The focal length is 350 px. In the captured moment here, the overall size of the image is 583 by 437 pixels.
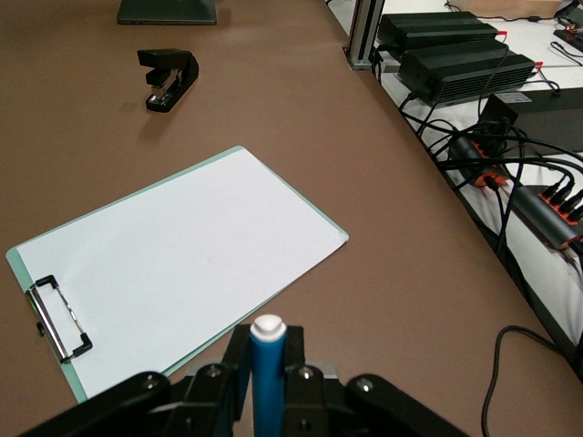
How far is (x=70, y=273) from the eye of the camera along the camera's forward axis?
0.358 meters

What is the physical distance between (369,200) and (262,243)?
160 mm

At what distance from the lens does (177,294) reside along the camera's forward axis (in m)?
0.355

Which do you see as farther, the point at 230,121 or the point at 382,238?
the point at 230,121

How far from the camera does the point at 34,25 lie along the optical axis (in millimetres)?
719

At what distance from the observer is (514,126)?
52.4 centimetres

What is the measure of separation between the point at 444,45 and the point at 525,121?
0.312 metres

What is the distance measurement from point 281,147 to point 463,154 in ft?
0.909

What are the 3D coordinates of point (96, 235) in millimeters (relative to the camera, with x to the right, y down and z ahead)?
(-222, 17, 393)

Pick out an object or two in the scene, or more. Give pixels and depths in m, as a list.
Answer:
- blue marker (270, 369): 0.141 m

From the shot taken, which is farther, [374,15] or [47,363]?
[374,15]

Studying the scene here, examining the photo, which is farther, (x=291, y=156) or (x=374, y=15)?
(x=374, y=15)

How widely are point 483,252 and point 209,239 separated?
1.082ft

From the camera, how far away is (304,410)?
0.306 ft

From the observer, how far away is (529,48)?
866 millimetres

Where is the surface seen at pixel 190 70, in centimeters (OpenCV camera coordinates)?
(-18.0, -26.2, 61.3)

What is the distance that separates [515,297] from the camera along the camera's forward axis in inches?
15.37

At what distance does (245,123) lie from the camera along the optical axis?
56.1cm
